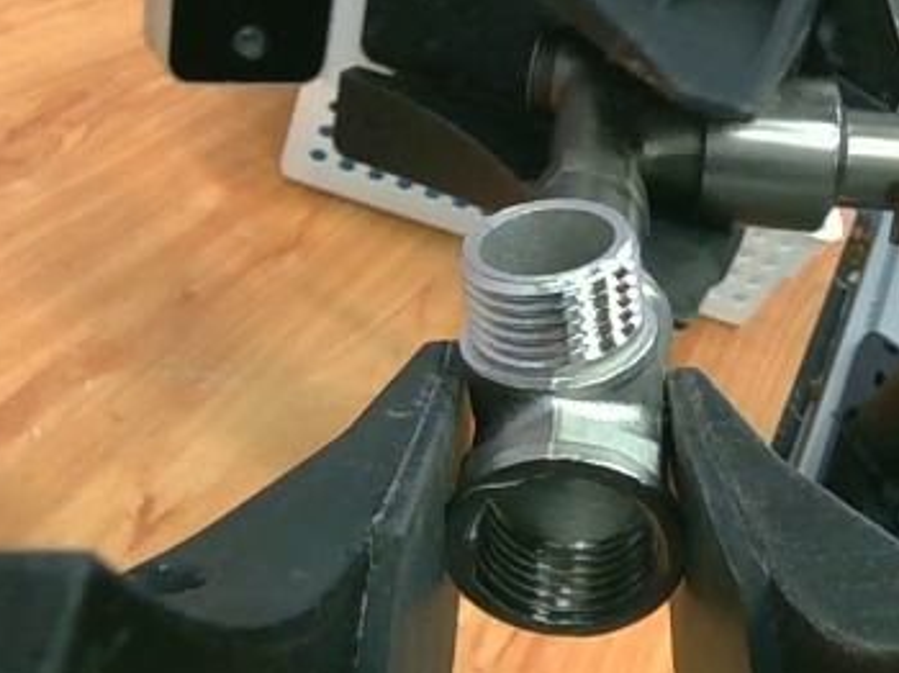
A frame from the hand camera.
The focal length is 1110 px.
the silver tee fitting breadth (cm)	2.1
longest extent of the silver tee fitting (cm)	4.8
